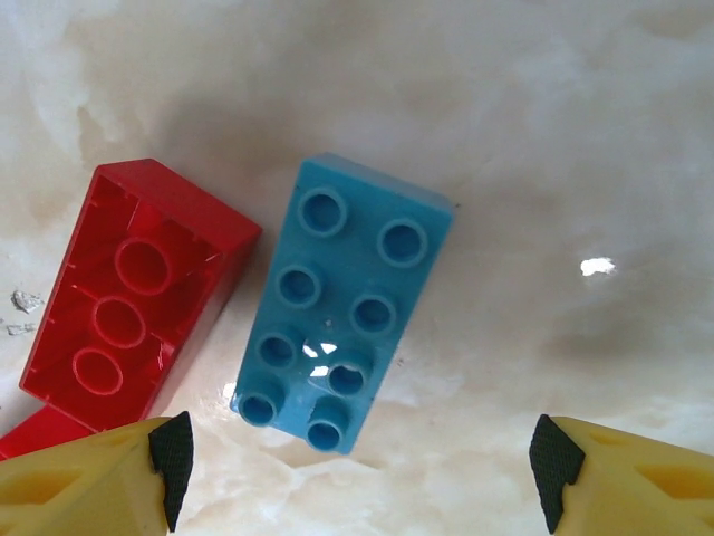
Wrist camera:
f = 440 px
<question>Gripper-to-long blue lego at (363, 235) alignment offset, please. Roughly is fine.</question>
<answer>Jog 0 cm right and 4 cm up.</answer>
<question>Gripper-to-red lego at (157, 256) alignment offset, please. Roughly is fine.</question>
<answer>Jog 5 cm left and 3 cm up.</answer>
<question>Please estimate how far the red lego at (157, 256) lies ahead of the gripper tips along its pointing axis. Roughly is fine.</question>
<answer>Around 2 cm to go.</answer>
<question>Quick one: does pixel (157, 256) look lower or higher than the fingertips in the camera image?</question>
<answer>Pixel (157, 256) is higher in the camera image.</answer>
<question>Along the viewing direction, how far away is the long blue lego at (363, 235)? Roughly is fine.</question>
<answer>About 9 cm.</answer>
